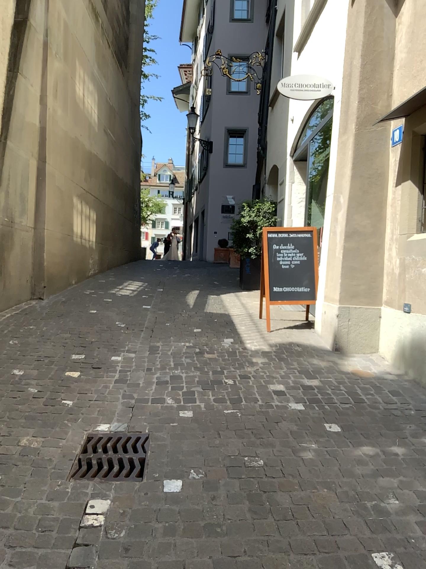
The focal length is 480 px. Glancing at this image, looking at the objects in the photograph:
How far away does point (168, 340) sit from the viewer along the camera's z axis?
4895mm

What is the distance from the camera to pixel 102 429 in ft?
9.35

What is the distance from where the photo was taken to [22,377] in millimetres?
3551

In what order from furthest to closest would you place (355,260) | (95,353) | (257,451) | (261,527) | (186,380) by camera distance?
(355,260)
(95,353)
(186,380)
(257,451)
(261,527)

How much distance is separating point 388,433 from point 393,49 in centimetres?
351

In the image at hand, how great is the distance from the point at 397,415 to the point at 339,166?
261cm

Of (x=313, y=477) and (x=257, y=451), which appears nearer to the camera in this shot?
(x=313, y=477)

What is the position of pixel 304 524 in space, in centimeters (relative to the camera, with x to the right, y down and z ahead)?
(39, 104, 205)

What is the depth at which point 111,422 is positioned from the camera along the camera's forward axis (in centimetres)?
297

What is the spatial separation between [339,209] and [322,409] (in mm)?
2215

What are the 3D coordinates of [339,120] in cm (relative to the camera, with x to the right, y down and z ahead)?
(129, -167, 487)

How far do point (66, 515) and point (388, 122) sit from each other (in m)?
4.07

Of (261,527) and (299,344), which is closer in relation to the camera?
(261,527)

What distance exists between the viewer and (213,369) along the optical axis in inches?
159

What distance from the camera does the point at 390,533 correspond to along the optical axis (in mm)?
2002

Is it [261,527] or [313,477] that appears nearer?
[261,527]

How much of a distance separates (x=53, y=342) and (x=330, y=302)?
8.94 feet

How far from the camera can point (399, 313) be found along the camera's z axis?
432 centimetres

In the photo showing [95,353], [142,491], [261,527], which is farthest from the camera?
[95,353]

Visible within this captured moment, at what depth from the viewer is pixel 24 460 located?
8.14ft

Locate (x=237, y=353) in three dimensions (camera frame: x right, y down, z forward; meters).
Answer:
(0.22, 0.67, 4.49)

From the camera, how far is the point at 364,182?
14.8 ft

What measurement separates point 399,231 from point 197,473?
119 inches
